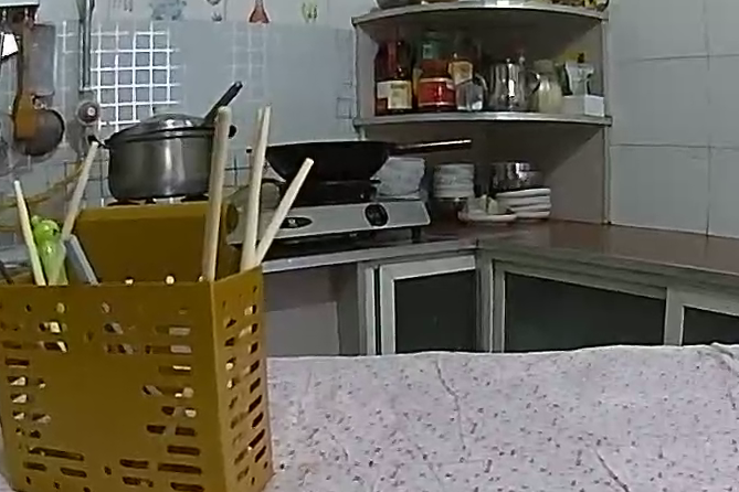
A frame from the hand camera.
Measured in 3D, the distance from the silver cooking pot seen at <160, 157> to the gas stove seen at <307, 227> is three hundred forty-two millimetres.
